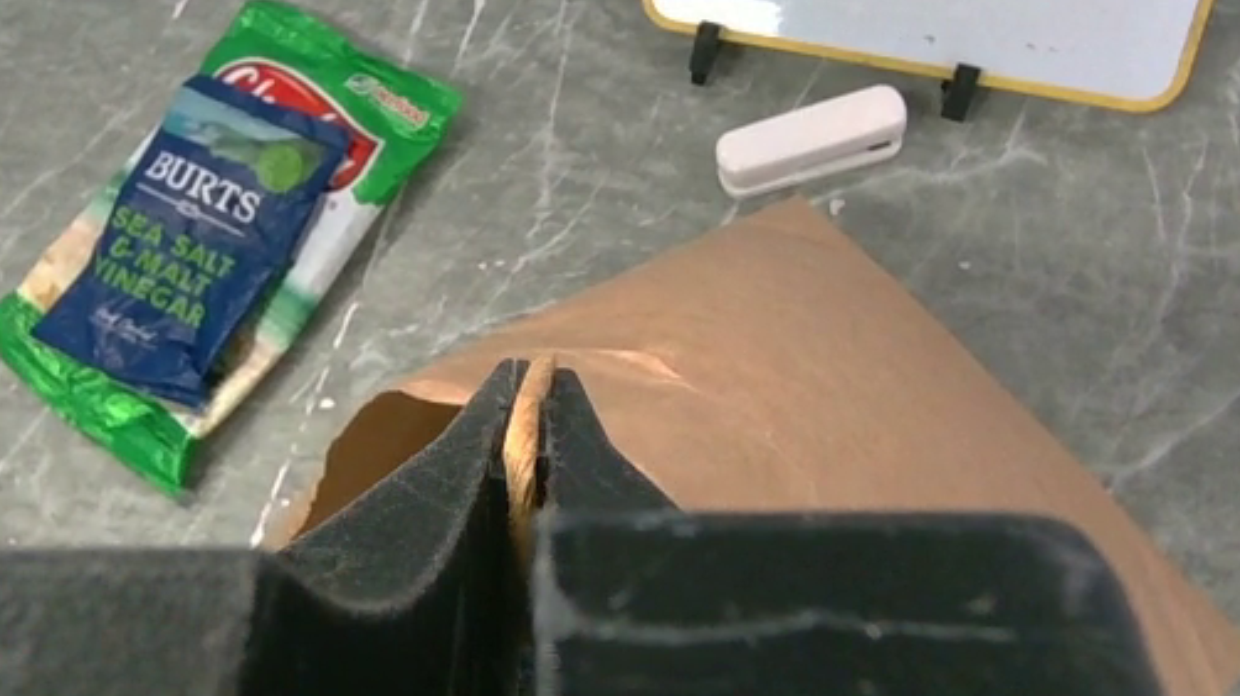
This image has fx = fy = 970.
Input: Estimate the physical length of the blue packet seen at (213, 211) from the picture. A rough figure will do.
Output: 19 centimetres
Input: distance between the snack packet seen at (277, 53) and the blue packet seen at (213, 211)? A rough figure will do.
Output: 12 centimetres
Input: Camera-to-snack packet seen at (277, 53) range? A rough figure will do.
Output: 63 centimetres
